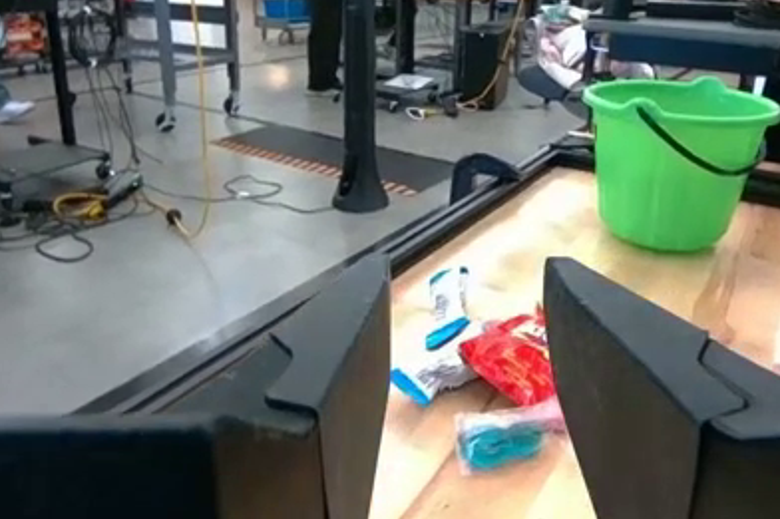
Relative to the bucket seen at column 677, row 128, is steering to the left a move toward or away from it?
away from
Which way should the gripper move sideways to bump into the red candy packet seen at column 506, row 352, right or left, from the camera's view?
right
Left or right: which direction should I push the bucket seen at column 677, row 128 to close its gap with the photo's centre line?
left
